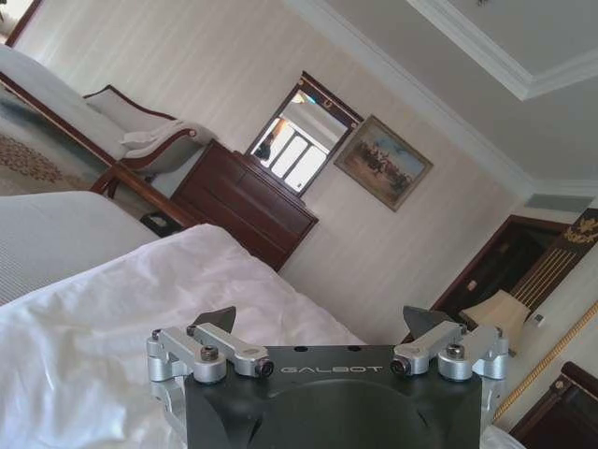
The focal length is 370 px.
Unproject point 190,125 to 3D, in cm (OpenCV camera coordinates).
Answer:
(-87.3, -81.7, 291.2)

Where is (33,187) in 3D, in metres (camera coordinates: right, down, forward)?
(-1.647, -0.256, 2.252)

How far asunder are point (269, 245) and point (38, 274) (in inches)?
95.79

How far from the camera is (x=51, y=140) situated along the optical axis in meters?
3.121

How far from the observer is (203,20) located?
3494mm

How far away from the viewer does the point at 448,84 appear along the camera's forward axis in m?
3.212

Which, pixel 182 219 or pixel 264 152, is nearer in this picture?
pixel 182 219

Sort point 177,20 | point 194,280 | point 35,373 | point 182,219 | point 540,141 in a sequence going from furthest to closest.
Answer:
point 177,20 > point 540,141 > point 182,219 > point 194,280 > point 35,373

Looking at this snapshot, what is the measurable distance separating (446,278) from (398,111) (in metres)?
1.786

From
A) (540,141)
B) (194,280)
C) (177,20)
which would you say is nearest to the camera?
(194,280)

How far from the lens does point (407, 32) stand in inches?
116.07

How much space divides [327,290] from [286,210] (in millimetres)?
1071

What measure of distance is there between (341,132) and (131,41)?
2.197 meters

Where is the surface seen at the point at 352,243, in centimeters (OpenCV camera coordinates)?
(53.8, 15.0, 381.0)

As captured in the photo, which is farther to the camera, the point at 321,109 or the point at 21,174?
the point at 321,109

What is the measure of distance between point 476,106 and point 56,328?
137.66 inches

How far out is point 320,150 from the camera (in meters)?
3.644

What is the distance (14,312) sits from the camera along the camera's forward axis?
516 millimetres

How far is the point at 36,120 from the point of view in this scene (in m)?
3.293

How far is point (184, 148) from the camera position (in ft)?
10.275

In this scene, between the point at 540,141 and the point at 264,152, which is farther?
the point at 264,152

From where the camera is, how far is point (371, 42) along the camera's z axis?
11.462ft

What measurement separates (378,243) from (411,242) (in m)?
0.341
